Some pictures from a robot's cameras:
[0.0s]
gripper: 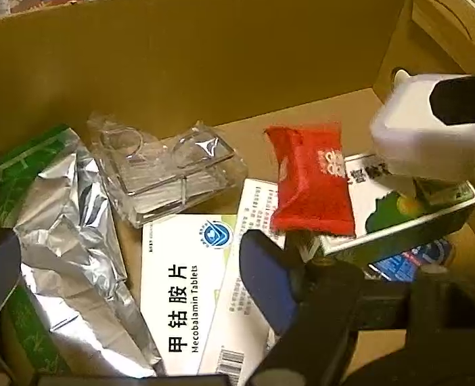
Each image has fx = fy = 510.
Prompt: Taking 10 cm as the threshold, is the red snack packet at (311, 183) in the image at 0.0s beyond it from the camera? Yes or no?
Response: yes

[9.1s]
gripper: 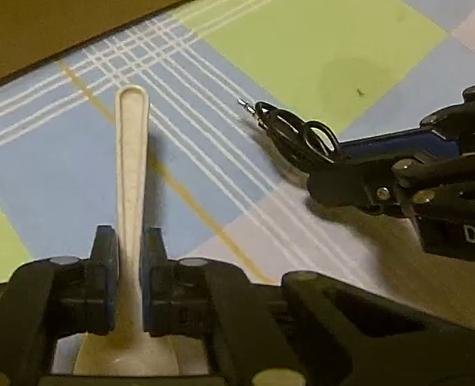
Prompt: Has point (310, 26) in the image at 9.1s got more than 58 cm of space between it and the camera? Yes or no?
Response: no

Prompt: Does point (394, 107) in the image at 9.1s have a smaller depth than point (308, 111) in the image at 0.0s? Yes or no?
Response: yes

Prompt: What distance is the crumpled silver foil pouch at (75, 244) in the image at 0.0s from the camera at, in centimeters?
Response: approx. 26.3 cm

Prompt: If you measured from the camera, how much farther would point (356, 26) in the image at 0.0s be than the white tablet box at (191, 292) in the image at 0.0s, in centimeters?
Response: approx. 8.0 cm

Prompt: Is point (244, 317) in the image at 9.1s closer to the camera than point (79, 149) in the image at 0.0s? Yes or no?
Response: yes

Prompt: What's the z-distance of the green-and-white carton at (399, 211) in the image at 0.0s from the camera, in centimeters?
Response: approx. 27.1 cm

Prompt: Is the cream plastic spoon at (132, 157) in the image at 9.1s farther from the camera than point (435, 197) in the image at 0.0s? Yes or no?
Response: no

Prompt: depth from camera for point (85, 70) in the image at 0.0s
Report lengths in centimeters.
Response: approx. 27.3 cm

